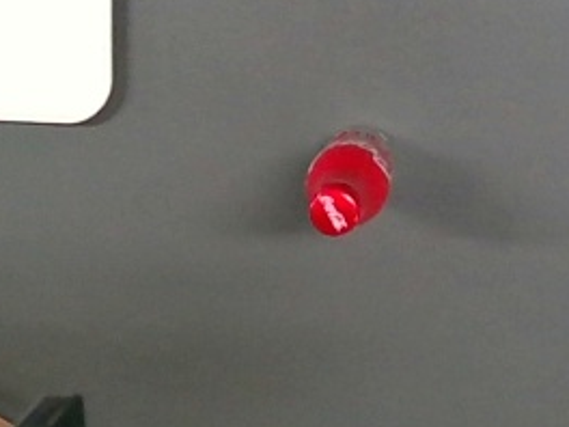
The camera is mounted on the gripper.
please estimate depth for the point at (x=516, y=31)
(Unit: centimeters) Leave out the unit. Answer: 59.1
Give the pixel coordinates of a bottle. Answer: (x=345, y=188)
